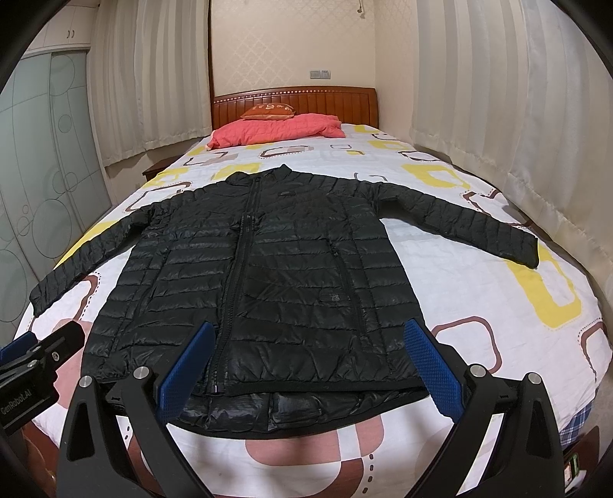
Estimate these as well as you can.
Prompt: How far does the camera sit from the black quilted puffer jacket at (276, 276)? Reply in plain English.
Response: Approximately 29.4 cm.

Prompt: Range to the small orange cushion at (268, 110)? Reply in plain English.
Response: It's 128.0 cm away.

Prompt: Give an estimate of the distance between the small orange cushion at (268, 110) and the wooden headboard at (345, 104). Reply in plain English.
Response: Approximately 66.6 cm.

Prompt: what's the gap in depth from pixel (390, 330) to the pink pillow at (276, 128)
Reply in plain English.
Response: Estimated 101.3 cm.

Prompt: Work out which of pixel (413, 140) and the wooden headboard at (345, 104) is closer to the camera. Reply in plain English.
Response: Pixel (413, 140) is nearer.

Prompt: Depth to pixel (373, 130), please. Reply in plain English.
Response: Roughly 148.1 cm from the viewpoint.

